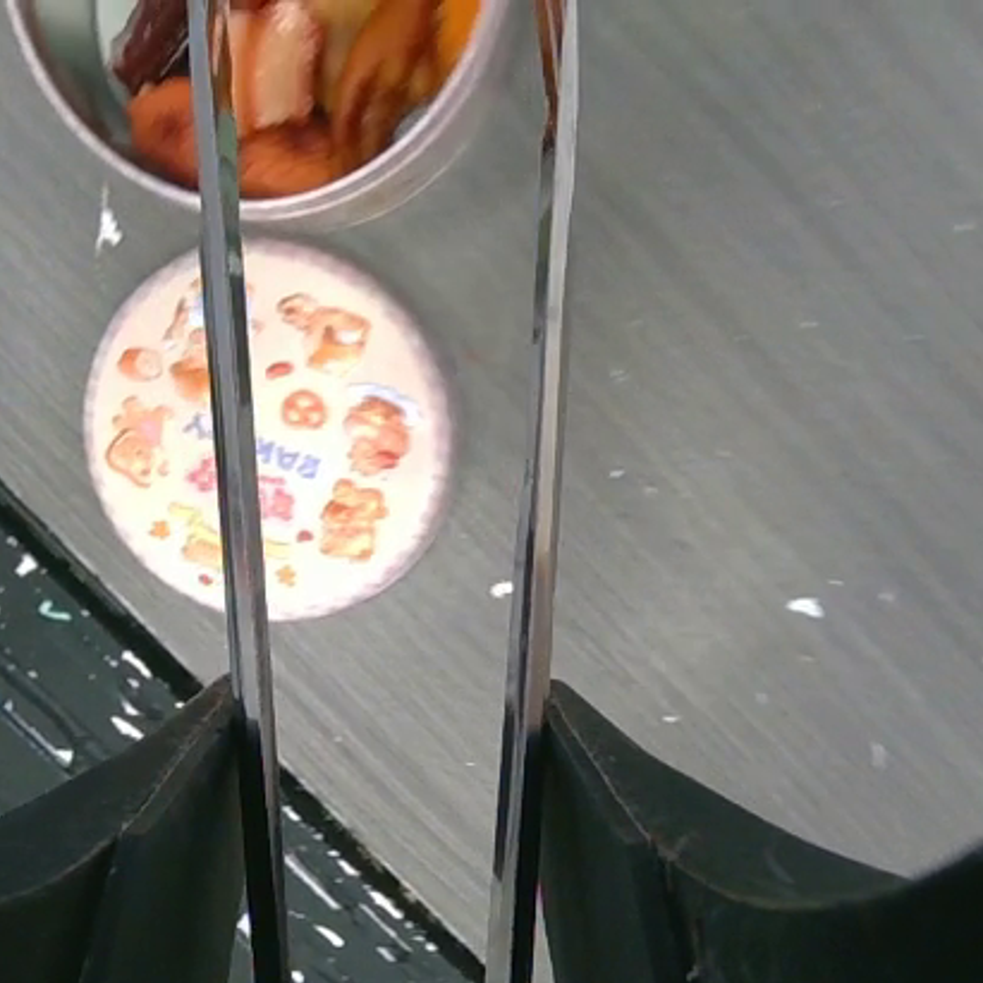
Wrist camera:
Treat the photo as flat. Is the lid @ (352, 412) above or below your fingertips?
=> In the photo, the lid @ (352, 412) is above the fingertips.
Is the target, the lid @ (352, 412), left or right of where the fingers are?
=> Left, that's it.
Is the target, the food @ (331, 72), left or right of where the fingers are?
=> Left, that's it.
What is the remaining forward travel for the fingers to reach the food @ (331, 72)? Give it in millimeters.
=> 208 mm more.
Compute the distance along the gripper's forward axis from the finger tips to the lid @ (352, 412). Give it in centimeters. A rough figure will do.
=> 17 cm or so.
